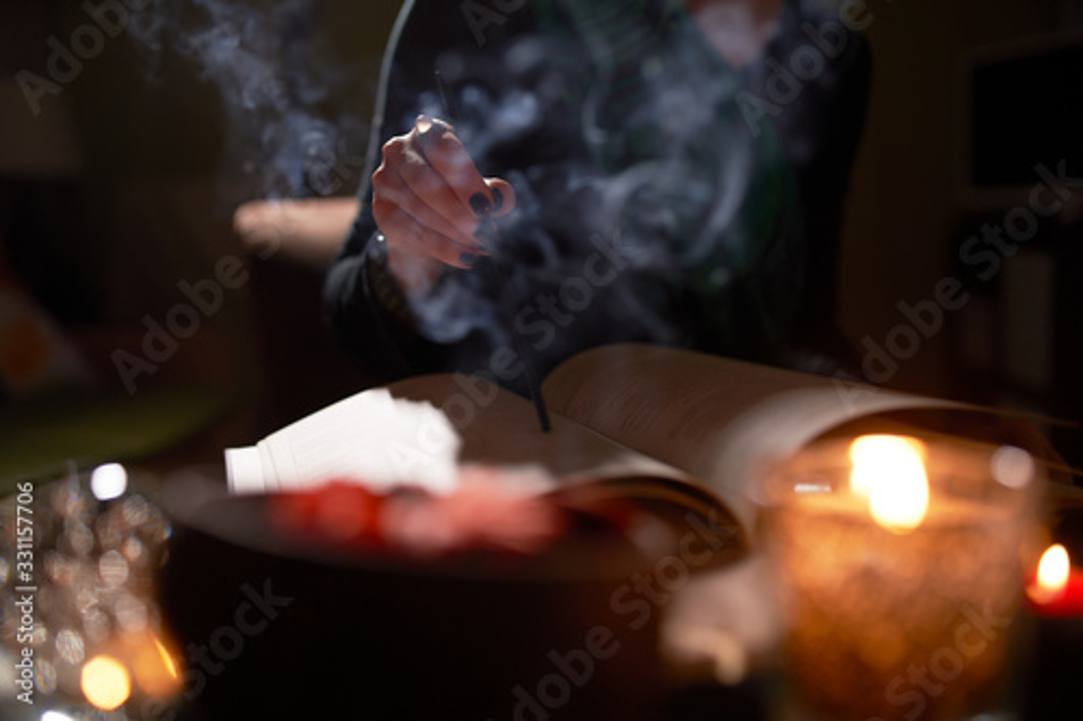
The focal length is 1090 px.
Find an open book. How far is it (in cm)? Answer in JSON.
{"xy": [590, 429], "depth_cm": 63.2}
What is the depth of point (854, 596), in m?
0.425
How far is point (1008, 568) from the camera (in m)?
0.421
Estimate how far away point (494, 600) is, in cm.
41.7
